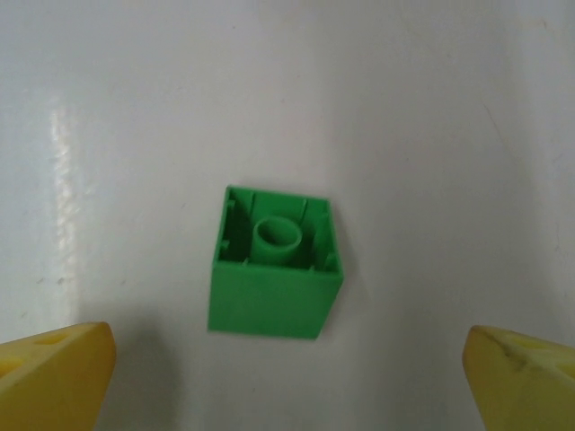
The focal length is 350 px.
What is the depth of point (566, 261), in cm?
13.0
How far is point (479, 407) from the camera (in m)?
0.089
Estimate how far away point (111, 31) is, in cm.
11.3
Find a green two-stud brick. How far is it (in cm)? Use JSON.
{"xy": [276, 271], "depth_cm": 8.3}
